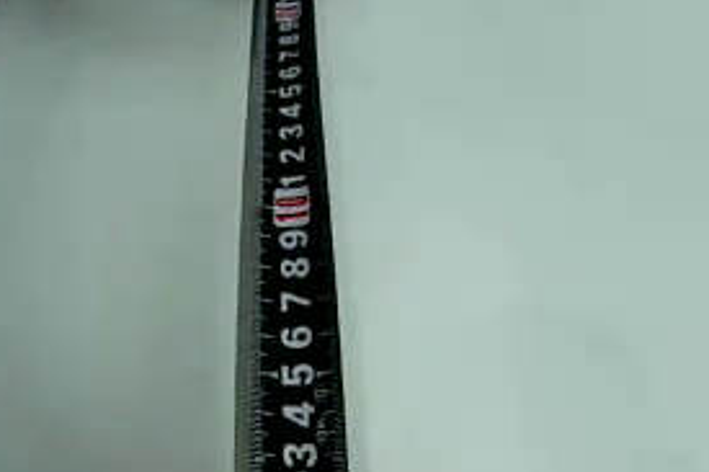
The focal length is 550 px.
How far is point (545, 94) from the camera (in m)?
0.197
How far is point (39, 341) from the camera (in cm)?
14.7
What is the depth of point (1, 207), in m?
0.167
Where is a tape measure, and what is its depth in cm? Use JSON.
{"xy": [292, 434], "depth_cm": 11.8}
